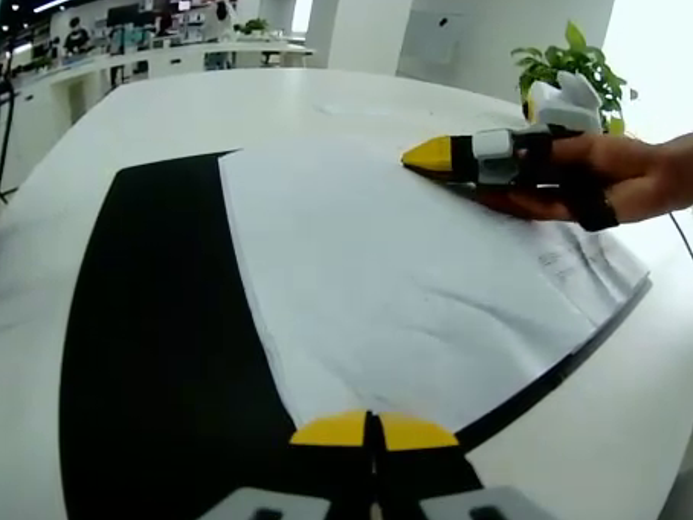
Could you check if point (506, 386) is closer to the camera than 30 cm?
Yes.
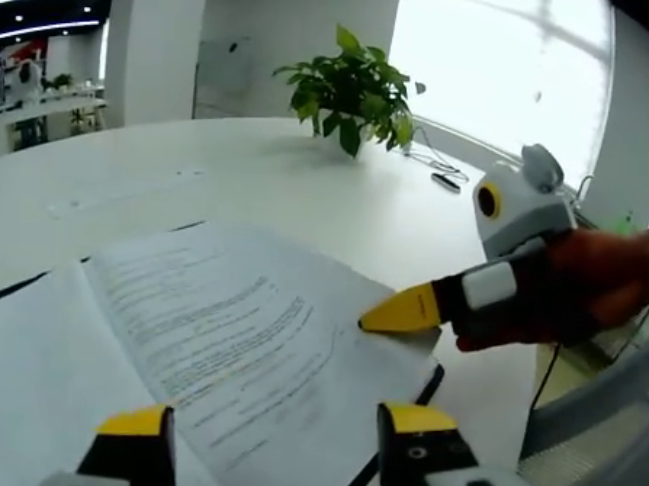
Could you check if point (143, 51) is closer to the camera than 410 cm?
Yes.
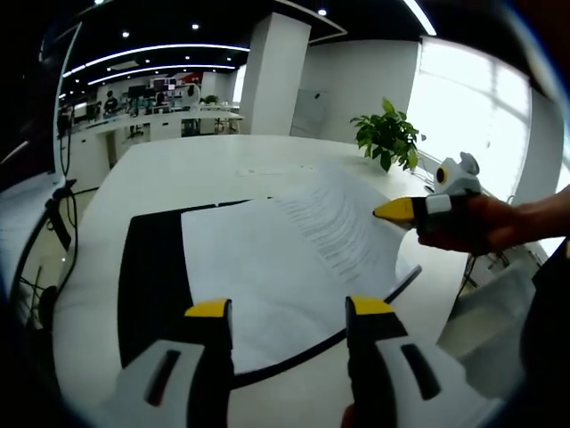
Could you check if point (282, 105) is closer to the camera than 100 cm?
No.
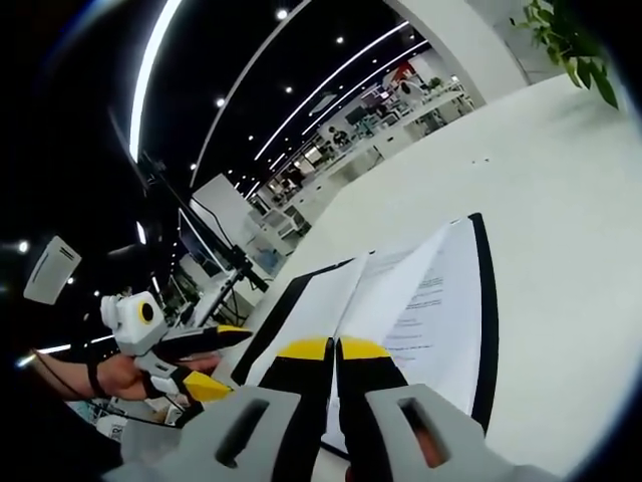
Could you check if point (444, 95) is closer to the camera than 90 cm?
No.
